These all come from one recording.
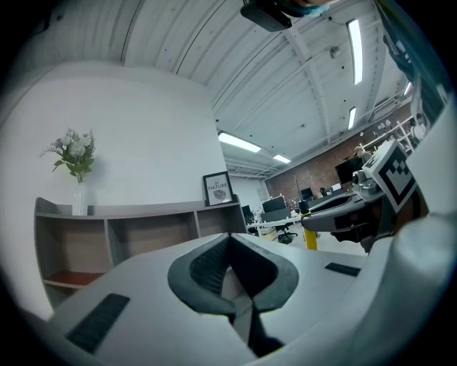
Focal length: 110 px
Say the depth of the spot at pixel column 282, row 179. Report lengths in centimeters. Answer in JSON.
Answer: {"result_cm": 479.6}
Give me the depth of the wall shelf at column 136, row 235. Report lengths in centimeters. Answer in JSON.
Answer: {"result_cm": 38.8}
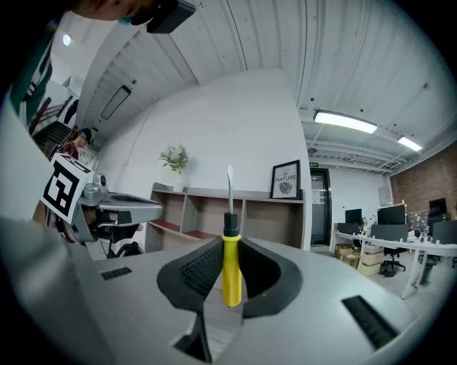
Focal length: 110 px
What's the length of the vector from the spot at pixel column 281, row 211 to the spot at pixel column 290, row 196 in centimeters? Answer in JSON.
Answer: {"result_cm": 13.0}
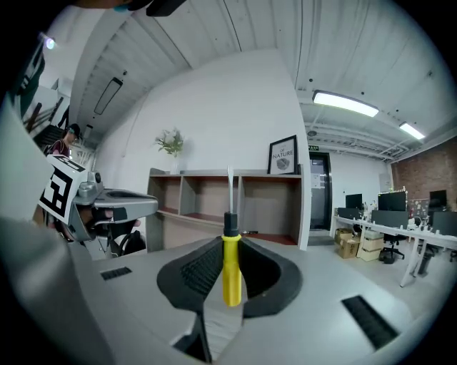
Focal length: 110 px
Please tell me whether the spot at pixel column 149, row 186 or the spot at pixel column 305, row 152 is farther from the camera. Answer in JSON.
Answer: {"result": "spot at pixel column 149, row 186"}
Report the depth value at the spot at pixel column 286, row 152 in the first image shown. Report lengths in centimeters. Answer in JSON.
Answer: {"result_cm": 383.8}
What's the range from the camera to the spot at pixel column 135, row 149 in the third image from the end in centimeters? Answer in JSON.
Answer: {"result_cm": 53.2}
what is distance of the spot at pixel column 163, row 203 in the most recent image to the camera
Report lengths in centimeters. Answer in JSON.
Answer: {"result_cm": 85.5}
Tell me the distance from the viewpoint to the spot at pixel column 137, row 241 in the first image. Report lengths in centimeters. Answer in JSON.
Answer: {"result_cm": 38.8}
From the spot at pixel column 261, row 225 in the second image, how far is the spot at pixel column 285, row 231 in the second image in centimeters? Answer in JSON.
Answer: {"result_cm": 14.4}
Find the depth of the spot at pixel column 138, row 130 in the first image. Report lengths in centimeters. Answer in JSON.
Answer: {"result_cm": 57.2}
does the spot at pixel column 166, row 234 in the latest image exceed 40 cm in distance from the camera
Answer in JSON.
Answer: {"result": true}
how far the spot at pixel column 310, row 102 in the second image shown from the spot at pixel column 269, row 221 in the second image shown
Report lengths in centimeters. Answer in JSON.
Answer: {"result_cm": 206.2}
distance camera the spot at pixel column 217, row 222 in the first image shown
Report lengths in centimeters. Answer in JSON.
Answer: {"result_cm": 66.8}
